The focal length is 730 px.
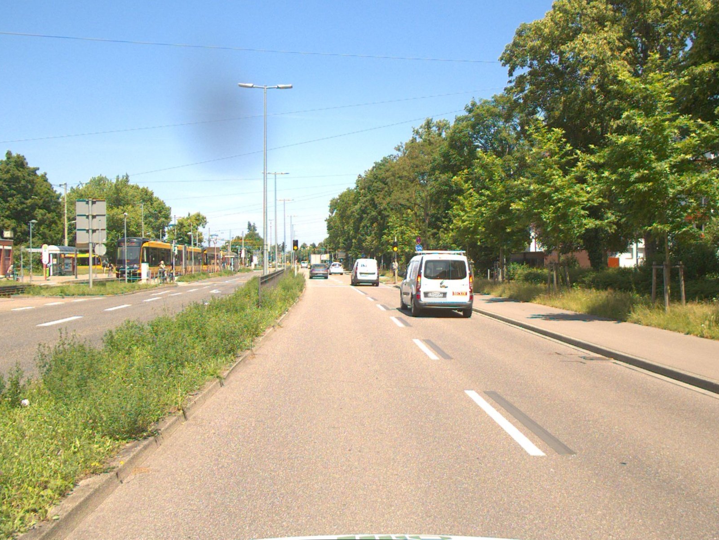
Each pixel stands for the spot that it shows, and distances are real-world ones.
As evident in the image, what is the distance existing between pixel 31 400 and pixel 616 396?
6461 millimetres

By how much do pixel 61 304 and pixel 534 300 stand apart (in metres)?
17.5

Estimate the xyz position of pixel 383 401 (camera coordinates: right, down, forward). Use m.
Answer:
(0.28, 1.41, 8.18)

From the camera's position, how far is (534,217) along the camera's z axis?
85.9 feet

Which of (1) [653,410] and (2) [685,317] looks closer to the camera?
(1) [653,410]

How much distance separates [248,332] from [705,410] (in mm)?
7863

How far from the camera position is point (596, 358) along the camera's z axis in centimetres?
1231

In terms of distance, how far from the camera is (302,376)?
384 inches

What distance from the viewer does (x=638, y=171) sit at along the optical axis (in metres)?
17.0

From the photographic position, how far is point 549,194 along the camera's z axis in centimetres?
2579

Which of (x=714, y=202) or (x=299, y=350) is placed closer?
(x=299, y=350)

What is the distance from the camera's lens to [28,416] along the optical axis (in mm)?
6263

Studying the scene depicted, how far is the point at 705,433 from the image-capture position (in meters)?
6.82

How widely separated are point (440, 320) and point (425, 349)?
6.58 meters

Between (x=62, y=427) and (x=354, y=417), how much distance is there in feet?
9.31

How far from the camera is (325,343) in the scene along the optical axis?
548 inches

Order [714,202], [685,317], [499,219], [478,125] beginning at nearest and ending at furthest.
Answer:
[685,317] < [714,202] < [499,219] < [478,125]

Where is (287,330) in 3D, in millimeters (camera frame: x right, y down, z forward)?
(-1585, 1284, 16079)

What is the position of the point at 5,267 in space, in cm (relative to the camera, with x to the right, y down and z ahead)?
(-3210, -18, 6562)

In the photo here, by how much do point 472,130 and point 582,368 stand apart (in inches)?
1741

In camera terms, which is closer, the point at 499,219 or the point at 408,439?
the point at 408,439

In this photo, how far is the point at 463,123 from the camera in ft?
179

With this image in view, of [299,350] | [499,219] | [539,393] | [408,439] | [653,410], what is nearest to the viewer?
[408,439]
